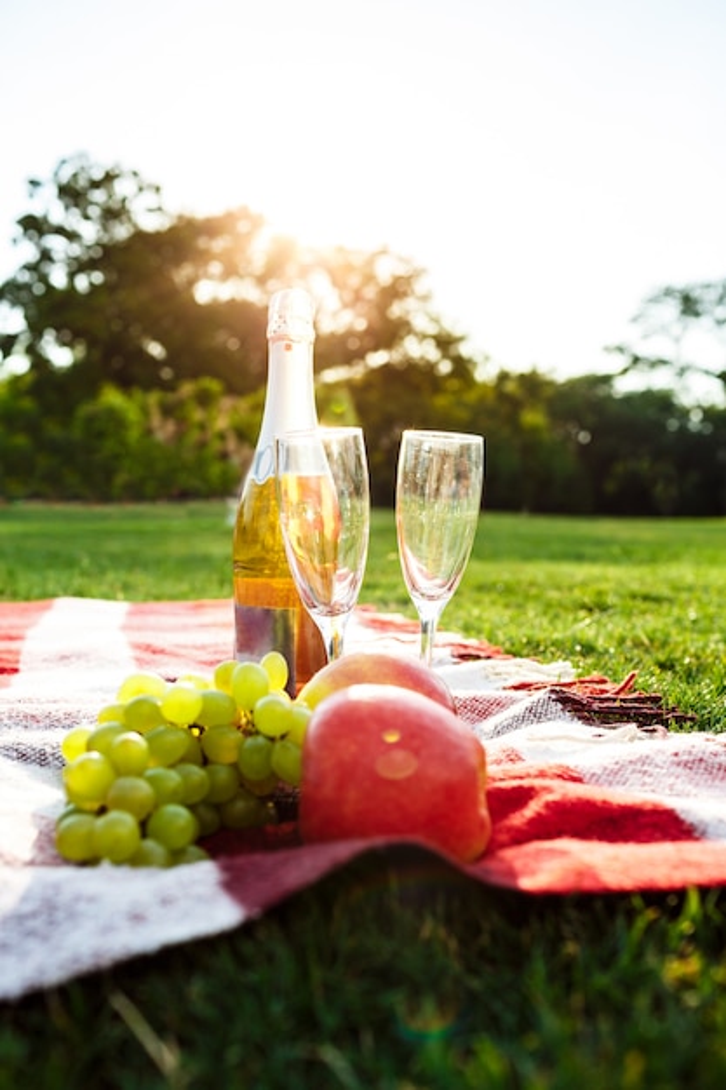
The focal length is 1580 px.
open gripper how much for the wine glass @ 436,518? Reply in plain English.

I'd put it at 53 millimetres.

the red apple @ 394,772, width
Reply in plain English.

My estimate is 78 millimetres.

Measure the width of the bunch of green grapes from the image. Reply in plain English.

About 97 millimetres.

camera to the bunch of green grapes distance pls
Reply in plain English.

It's about 876 millimetres away.

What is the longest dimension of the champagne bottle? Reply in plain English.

Roughly 289 millimetres.

